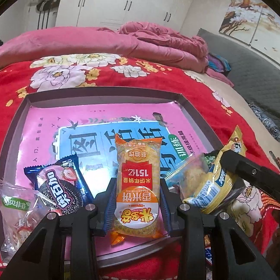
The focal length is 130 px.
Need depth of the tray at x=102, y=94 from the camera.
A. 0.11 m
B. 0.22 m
B
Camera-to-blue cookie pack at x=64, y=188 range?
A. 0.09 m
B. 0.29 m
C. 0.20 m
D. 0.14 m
A
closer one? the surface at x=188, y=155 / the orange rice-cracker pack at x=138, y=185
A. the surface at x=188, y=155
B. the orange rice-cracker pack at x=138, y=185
B
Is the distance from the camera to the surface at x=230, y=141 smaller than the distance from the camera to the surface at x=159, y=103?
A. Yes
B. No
A
